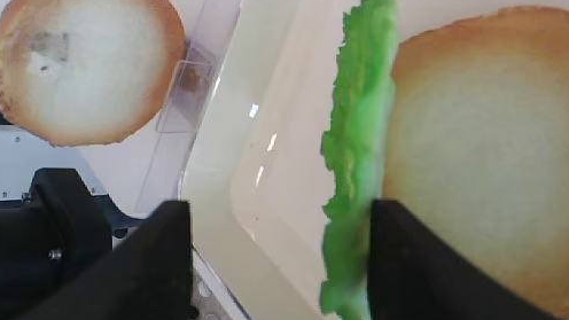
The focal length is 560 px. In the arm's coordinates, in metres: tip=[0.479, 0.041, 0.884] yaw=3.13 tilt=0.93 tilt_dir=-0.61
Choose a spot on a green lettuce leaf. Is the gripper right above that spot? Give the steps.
Green lettuce leaf: at (352, 145)
Going straight down, the gripper lands at: (462, 219)
Gap right in the image ≈ 0.011 m, ignoring height (the point only appears left of the landing spot because of the viewpoint)
Gap up in the image ≈ 0.020 m
Image right, in the arm's axes = (cos(yaw), sin(yaw)) = (cos(3.13), sin(3.13)) = (-1.000, 0.012)
Image up, in the arm's axes = (-sin(yaw), cos(yaw)) = (-0.012, -1.000)
Move = gap right * image right + gap up * image up = 0.011 * (-1.000, 0.012) + 0.020 * (-0.012, -1.000) = (-0.011, -0.020) m
Goal = tip + move = (0.479, 0.041) + (-0.011, -0.020) = (0.468, 0.021) m
Distance to move = sqrt((-0.011)^2 + (-0.020)^2) = 0.023 m
Lined up (within 0.02 m)? 0.023 >= 0.02, so no
